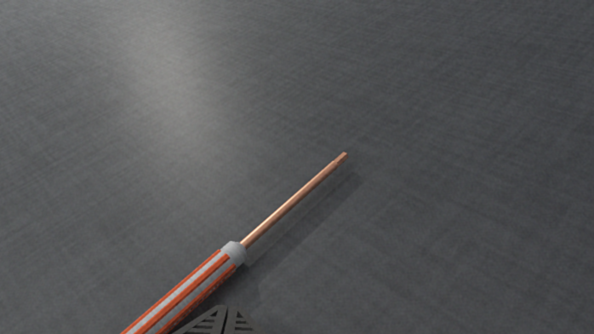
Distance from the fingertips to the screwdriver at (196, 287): 0.8 inches.
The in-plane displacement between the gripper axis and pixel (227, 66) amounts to 0.6 inches left and 5.7 inches up.
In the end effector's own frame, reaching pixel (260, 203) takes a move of 0.5 inches right, 1.6 inches up and 2.5 inches forward.
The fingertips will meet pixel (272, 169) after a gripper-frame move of 0.8 inches right, 2.3 inches up and 3.3 inches forward.
